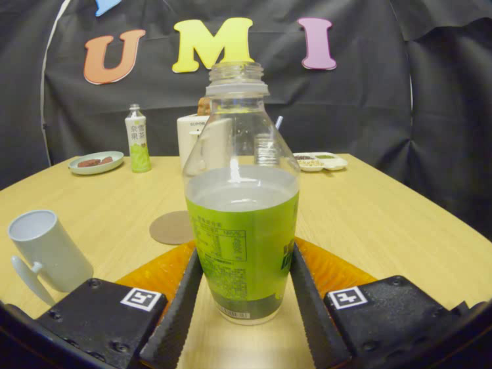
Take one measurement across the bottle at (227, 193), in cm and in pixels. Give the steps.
Actual span ≈ 5.6 cm
Edges: (184, 193), (298, 193)
Span in pixels = 298 - 184 = 114 px
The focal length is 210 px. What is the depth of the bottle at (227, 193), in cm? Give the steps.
Distance = focal length · actual span / span in pixels = 210 · 5.6 / 114 = 10.3 cm
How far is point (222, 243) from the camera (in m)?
0.096
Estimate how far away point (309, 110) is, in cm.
79.8
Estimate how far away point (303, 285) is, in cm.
8.6
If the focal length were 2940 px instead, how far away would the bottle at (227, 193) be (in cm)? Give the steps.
Distance = focal length · actual span / span in pixels = 2940 · 5.6 / 114 = 144.4 cm
